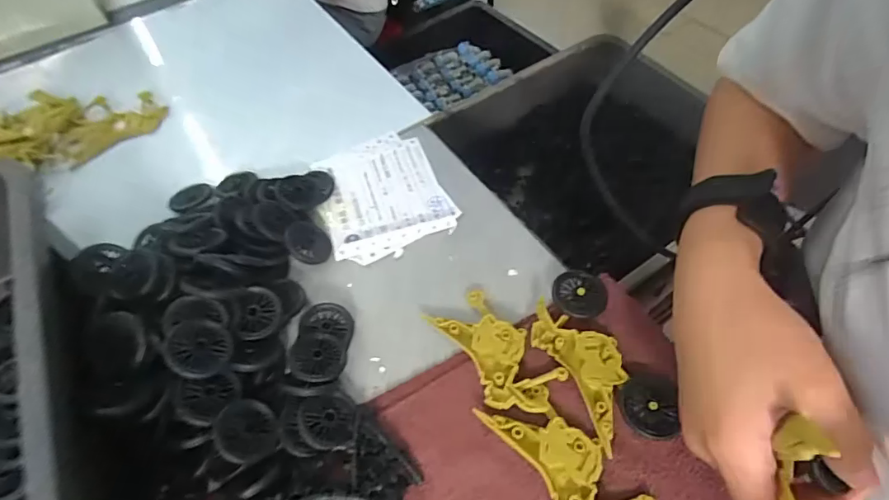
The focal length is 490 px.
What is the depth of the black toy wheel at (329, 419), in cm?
30.8
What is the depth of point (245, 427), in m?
0.292
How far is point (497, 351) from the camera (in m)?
0.327
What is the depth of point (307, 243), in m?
0.392
